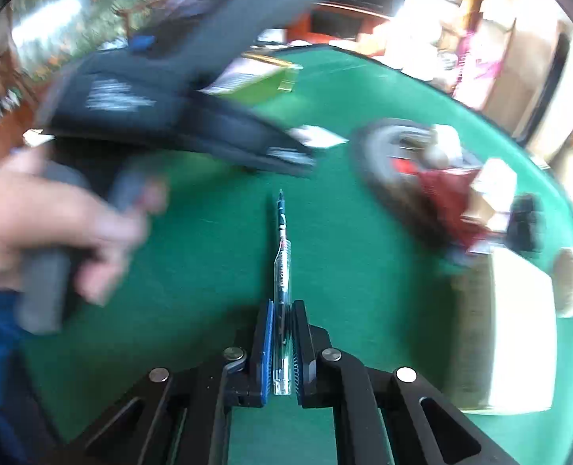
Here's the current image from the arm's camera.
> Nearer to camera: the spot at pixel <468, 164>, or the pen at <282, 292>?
That would be the pen at <282, 292>.
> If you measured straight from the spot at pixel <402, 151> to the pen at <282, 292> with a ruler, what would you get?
My estimate is 19.8 centimeters.
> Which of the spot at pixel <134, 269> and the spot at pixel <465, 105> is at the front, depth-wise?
That's the spot at pixel <134, 269>.
